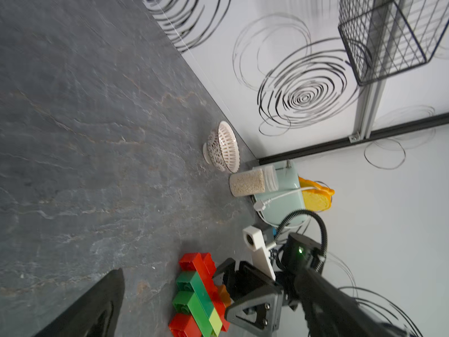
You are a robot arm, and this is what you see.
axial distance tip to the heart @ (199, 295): 4 in.
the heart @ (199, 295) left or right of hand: Left.
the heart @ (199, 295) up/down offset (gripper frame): Down by 8 in.
